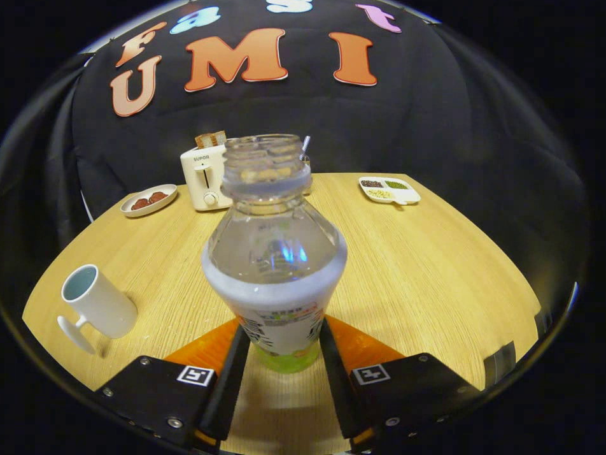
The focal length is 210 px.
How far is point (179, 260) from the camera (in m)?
0.311
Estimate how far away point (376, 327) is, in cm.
19.1
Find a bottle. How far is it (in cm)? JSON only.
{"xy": [275, 250], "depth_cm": 7.2}
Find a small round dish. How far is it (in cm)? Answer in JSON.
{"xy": [167, 188], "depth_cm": 57.7}
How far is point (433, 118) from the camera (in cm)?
47.8
